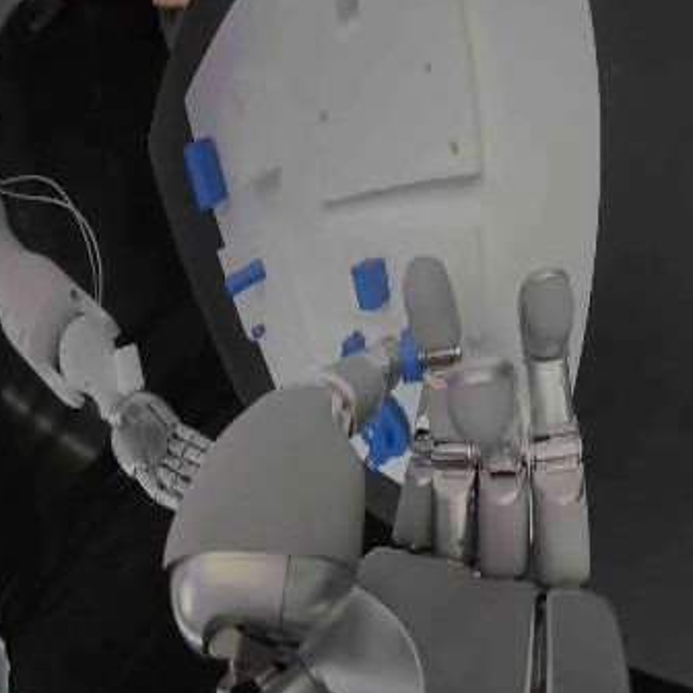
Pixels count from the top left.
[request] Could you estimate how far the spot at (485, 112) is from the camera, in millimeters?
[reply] 105 mm.
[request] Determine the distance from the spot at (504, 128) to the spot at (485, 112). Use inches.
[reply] 0.4 in.
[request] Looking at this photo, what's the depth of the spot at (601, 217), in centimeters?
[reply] 8.7 cm.
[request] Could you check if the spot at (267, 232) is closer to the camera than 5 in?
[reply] Nope.
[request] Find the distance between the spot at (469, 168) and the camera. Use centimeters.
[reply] 11.3 cm.
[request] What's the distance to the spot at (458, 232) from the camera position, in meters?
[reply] 0.128 m.
